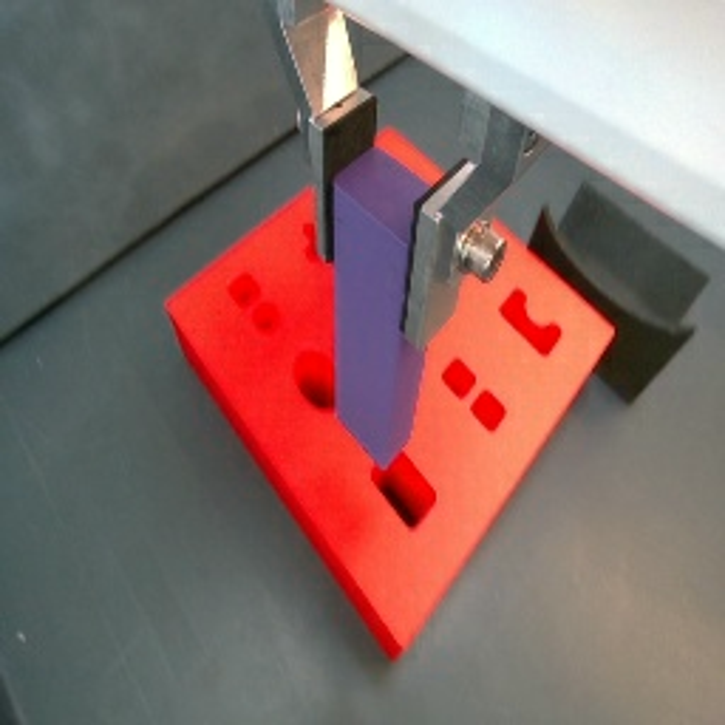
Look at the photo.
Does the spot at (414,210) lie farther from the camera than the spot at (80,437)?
No
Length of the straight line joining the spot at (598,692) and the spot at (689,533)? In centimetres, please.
11.4
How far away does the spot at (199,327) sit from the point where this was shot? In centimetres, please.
30.0
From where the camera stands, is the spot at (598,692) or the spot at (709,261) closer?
spot at (598,692)
